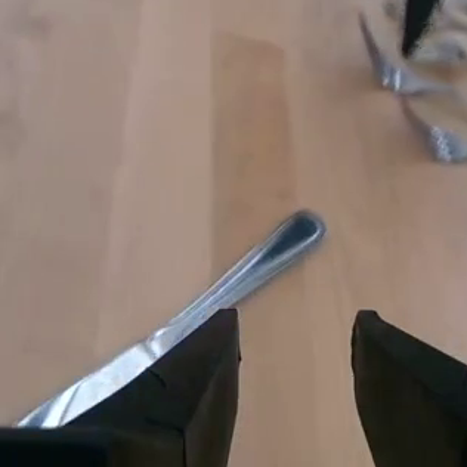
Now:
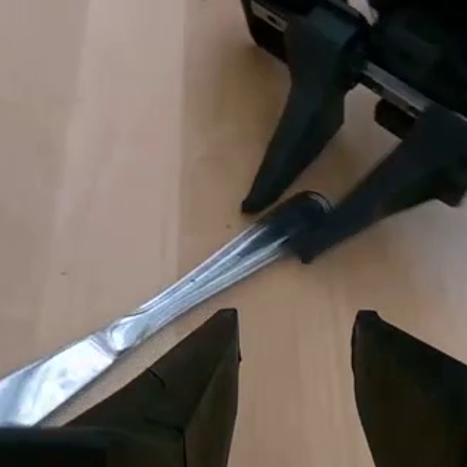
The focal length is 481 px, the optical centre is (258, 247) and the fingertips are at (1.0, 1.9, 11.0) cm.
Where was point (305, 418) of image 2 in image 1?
[314, 418]
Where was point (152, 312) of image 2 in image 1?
[183, 323]
